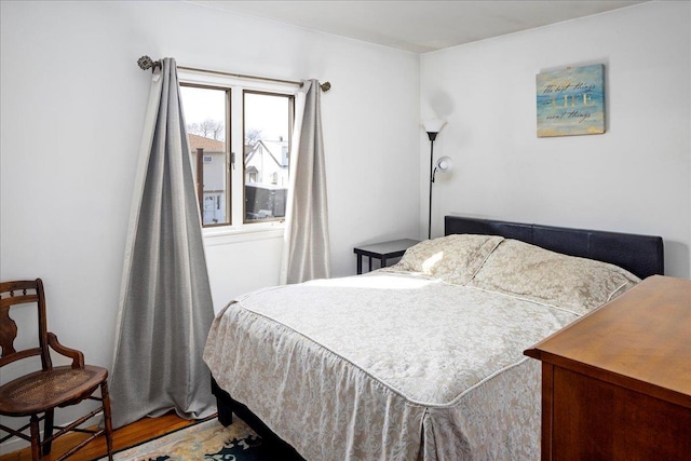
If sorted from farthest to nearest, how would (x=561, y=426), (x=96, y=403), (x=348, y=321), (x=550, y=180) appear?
(x=550, y=180), (x=96, y=403), (x=348, y=321), (x=561, y=426)

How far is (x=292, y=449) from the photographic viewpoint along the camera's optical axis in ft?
6.82

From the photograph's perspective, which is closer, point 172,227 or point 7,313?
point 7,313

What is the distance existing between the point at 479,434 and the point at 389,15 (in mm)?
2716

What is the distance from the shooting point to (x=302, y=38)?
3.53 metres

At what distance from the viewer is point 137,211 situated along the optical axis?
276cm

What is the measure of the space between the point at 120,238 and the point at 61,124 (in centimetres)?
70

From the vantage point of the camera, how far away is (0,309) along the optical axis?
2.38m

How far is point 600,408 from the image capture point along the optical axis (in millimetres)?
732

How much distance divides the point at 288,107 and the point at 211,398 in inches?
85.6

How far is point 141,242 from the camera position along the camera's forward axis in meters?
2.84

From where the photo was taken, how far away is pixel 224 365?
2564mm

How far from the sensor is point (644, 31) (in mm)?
2977

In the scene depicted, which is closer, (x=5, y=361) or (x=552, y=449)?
(x=552, y=449)

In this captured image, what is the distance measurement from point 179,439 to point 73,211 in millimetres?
1417

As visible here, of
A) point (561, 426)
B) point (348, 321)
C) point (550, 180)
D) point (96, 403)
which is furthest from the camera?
point (550, 180)

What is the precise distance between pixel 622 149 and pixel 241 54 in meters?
2.64

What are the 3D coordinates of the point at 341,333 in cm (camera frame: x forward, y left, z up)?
(215, 2, -47)

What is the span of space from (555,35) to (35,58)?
3321mm

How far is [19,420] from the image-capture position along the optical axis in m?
2.55

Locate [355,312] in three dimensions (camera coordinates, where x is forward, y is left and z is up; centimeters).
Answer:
(247, -5, -43)

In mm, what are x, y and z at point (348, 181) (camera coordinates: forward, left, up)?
(3945, -23, 407)

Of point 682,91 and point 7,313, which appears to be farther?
point 682,91
